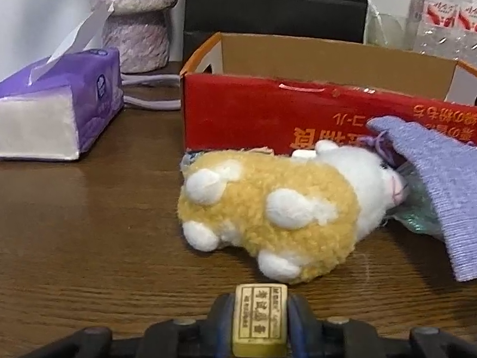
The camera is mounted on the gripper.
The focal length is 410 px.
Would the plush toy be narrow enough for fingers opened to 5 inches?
Yes.
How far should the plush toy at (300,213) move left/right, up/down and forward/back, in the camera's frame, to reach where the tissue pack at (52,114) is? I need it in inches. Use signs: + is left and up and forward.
7.5, 3.1, 4.4
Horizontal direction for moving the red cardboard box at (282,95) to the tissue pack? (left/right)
left
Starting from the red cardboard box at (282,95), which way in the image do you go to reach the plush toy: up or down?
down
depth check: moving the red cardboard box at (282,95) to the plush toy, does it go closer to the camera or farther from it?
closer
